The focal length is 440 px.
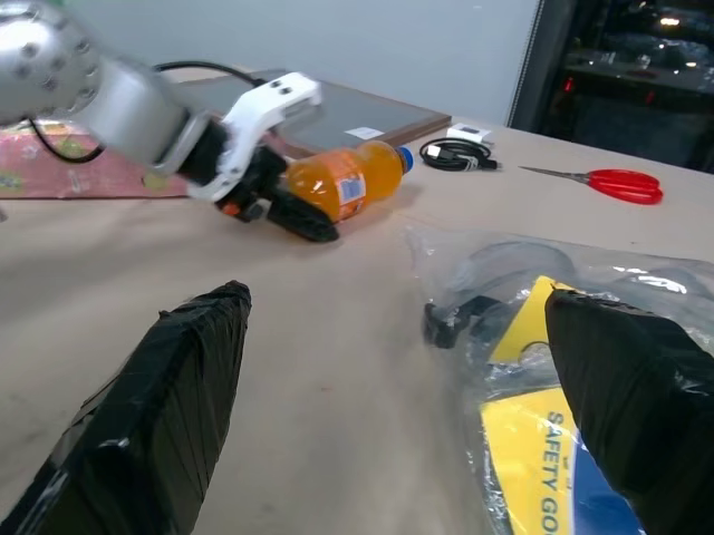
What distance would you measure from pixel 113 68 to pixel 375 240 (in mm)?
220

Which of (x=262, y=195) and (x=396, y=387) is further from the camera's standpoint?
(x=262, y=195)

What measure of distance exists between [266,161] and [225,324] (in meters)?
0.264

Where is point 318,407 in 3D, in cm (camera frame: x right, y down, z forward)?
(-1.9, 7.2, 22.9)

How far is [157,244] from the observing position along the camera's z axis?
0.345 meters

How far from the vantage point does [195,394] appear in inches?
2.74

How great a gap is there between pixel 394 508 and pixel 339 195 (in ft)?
0.786

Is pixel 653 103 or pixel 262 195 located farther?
pixel 653 103

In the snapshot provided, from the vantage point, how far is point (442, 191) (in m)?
0.468

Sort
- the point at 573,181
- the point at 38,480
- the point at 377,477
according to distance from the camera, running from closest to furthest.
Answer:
the point at 38,480 < the point at 377,477 < the point at 573,181

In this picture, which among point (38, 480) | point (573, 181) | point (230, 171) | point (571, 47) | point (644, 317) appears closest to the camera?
point (38, 480)

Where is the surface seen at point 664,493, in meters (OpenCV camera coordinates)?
(0.045, 0.033, 0.064)

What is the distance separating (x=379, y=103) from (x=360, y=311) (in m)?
0.510

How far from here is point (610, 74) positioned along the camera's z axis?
0.904 meters

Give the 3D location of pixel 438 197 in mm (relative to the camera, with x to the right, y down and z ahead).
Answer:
(87, -74, 451)

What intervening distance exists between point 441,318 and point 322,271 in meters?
0.117

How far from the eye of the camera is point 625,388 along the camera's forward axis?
7.1cm

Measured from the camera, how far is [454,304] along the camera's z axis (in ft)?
0.798

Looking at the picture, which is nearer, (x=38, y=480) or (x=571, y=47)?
(x=38, y=480)

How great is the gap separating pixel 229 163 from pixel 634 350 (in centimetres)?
28.1

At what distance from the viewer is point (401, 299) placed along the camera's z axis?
308 millimetres

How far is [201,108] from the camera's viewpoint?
293 mm

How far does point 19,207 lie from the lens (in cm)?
37.6
